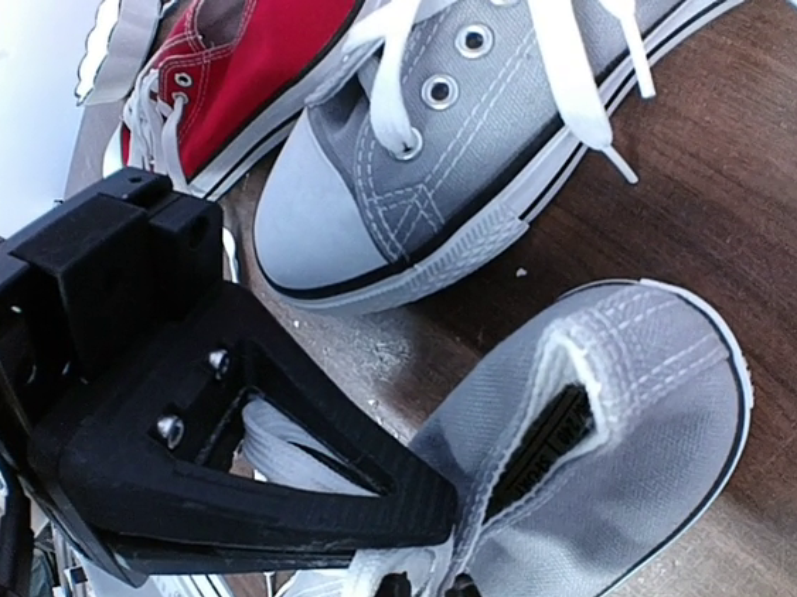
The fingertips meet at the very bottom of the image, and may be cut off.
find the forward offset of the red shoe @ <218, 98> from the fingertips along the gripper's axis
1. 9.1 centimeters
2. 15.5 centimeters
2.
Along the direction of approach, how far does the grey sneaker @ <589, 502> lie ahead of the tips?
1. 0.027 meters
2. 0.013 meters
2.
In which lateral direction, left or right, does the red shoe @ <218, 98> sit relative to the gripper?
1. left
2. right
1.
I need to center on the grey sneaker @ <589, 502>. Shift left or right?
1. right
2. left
1.
